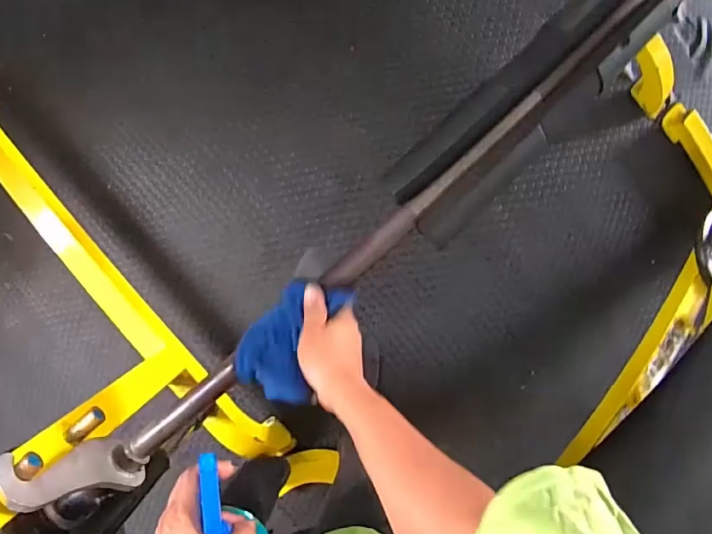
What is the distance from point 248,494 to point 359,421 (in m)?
0.57

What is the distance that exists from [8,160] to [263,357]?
32.14 inches

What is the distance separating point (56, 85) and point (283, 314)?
98.4cm

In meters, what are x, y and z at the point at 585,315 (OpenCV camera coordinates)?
(0.546, 0.101, 1.151)

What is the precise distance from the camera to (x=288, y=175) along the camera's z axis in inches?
44.81

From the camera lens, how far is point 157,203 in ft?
3.73

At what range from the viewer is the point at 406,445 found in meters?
0.43

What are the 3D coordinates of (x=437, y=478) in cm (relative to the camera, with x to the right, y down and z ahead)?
(7.1, 16.6, 39.6)

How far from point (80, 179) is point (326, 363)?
95.0cm

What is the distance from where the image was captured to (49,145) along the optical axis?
111.8cm

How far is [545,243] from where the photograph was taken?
1.12 metres

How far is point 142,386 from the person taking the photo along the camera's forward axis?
82.6 centimetres

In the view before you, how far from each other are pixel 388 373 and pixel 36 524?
0.82 meters

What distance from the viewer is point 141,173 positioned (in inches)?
44.11

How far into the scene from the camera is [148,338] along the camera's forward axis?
0.97 m

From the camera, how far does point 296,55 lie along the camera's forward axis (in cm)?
109.4

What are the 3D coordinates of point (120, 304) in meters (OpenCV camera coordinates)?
(-0.459, 0.072, 0.956)
